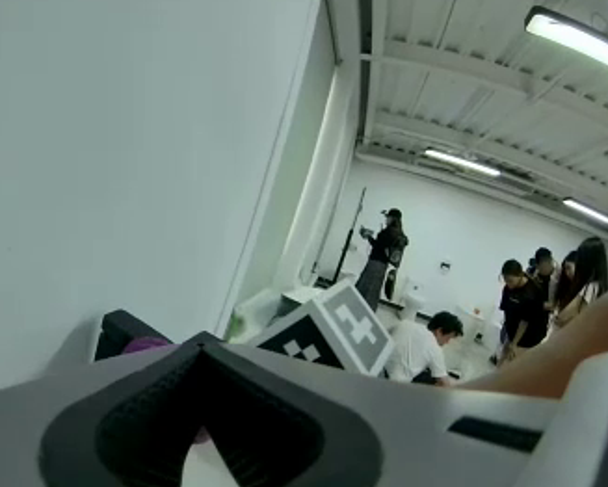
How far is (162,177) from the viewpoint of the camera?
1.215ft

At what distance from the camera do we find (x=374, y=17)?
219.6cm

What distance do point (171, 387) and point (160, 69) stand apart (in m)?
0.374

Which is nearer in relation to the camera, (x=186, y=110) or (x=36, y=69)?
(x=36, y=69)

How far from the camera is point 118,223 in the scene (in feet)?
1.003

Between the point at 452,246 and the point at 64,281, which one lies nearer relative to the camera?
the point at 64,281

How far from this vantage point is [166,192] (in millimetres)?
390

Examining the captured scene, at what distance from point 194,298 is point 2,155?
51.9 centimetres

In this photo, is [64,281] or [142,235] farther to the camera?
[142,235]

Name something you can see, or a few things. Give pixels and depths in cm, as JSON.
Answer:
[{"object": "faucet", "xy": [123, 331], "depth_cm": 29.2}]

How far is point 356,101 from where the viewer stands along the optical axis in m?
3.812

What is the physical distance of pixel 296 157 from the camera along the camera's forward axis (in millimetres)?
2185

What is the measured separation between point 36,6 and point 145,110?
0.601 ft

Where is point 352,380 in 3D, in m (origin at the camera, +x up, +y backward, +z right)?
(-0.044, -0.092, 0.017)

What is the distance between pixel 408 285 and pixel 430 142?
107.36 inches

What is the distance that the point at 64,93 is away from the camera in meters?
0.173

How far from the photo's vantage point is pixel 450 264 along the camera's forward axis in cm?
597.6

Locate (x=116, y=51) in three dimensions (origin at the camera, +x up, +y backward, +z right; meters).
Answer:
(0.212, -0.213, -0.188)
